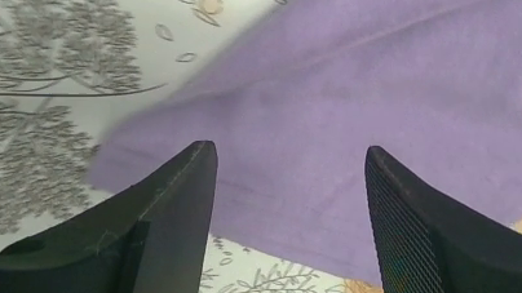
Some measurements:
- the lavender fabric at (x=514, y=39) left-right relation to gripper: right
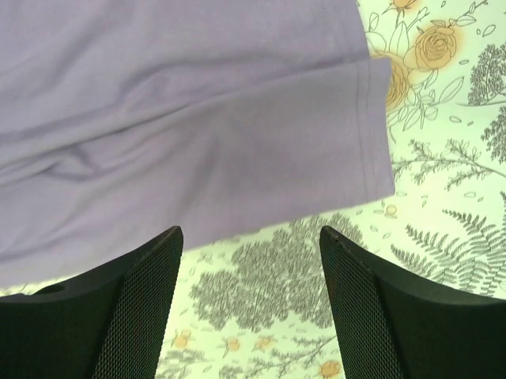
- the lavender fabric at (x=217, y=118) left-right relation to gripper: left
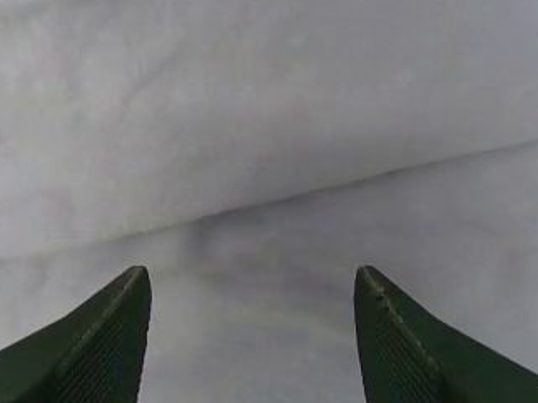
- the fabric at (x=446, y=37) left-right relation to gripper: right
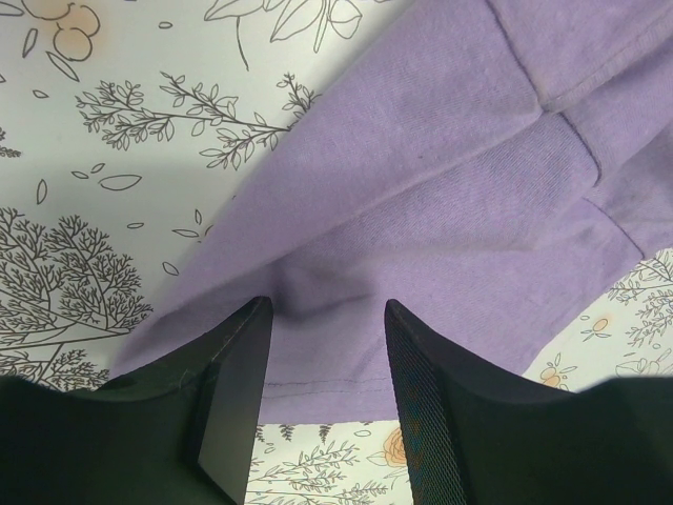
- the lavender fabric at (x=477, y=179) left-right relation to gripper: right
